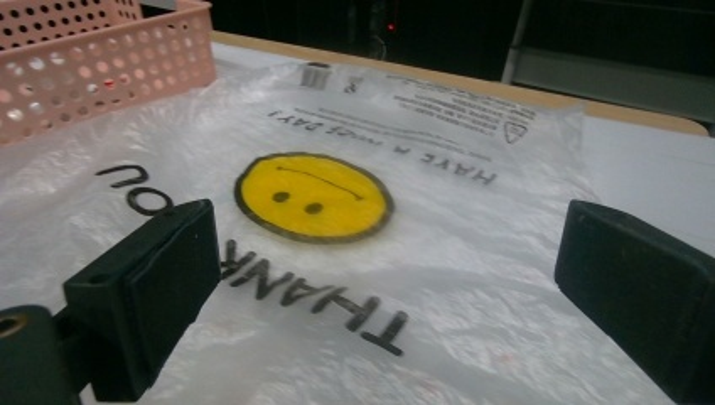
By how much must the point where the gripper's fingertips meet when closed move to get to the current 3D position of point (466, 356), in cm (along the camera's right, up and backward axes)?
(4.2, -6.2, -5.5)

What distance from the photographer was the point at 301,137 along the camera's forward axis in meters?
0.31

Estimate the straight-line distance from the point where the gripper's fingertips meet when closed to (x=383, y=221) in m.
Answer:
0.12

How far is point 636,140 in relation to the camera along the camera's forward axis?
13.15 inches

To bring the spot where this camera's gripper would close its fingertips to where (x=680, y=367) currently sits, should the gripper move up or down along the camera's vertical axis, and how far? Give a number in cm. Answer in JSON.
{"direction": "down", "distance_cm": 2.1}

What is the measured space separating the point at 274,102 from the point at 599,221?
1.090 feet

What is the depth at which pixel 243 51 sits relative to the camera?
0.52m

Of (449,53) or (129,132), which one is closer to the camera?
(129,132)

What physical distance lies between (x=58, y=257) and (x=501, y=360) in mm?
254

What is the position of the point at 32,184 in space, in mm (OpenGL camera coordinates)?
(-242, 14, -273)

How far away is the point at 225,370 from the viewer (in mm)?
165

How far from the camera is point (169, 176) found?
0.28m

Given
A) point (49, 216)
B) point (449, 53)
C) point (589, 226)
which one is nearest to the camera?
point (589, 226)

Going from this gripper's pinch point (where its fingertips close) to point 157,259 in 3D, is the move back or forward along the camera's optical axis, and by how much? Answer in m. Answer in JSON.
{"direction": "back", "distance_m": 0.046}

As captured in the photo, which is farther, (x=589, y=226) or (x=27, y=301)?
(x=27, y=301)

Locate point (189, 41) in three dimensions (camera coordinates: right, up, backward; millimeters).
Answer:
(-171, 167, -373)

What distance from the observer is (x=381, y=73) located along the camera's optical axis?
0.33 m

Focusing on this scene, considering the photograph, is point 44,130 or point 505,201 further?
point 44,130

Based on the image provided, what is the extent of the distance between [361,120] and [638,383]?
10.09 inches

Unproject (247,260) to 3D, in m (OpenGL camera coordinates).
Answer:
(-0.063, -0.033, -0.213)

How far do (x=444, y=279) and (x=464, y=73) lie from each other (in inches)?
65.37

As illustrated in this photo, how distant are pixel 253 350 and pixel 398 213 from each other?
0.12 m

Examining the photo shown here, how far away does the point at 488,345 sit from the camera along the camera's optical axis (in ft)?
0.56

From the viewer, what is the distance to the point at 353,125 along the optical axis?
322 millimetres

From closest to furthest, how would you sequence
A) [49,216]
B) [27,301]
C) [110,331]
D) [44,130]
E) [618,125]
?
[110,331] → [27,301] → [49,216] → [44,130] → [618,125]

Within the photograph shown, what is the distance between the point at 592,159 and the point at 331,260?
246mm

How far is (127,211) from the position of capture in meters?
0.25
